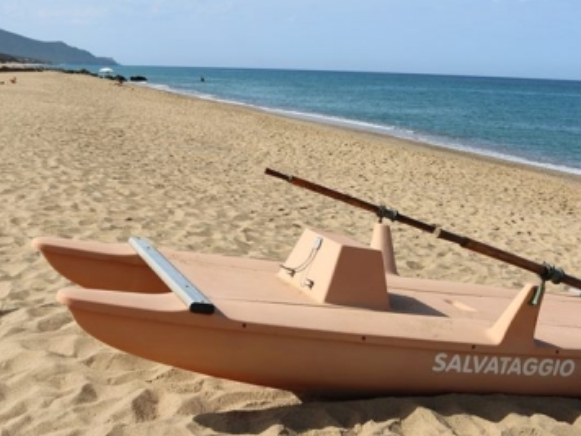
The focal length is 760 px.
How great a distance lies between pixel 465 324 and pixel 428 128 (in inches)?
1176

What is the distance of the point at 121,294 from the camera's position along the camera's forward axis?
143 inches

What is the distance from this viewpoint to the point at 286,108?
42726 mm

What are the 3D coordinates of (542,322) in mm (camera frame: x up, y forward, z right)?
(-636, 4627, 1537)

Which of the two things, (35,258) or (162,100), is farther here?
(162,100)

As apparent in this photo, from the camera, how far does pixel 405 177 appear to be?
48.2ft

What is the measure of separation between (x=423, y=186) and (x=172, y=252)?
9.33 metres

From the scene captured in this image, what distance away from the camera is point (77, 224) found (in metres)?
7.57

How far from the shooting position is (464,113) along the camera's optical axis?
47.1 meters

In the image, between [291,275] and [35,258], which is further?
[35,258]

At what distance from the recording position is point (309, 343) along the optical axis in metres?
3.76

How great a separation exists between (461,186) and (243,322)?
1111 cm

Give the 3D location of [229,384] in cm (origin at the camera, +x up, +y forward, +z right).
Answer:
(-92, 421, -34)

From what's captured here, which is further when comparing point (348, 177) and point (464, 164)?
point (464, 164)

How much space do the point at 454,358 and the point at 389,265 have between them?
1326mm

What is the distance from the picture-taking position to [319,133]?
2389cm

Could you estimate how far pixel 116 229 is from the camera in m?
7.53

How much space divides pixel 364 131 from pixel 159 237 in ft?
71.5

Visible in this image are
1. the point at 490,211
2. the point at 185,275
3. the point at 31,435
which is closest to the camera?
the point at 31,435

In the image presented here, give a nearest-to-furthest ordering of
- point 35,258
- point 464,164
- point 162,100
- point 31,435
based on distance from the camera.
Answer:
1. point 31,435
2. point 35,258
3. point 464,164
4. point 162,100

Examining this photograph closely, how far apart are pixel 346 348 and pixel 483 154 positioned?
67.1ft

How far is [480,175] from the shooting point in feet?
53.5

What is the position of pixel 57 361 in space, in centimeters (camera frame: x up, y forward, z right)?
(-82, 435, -132)
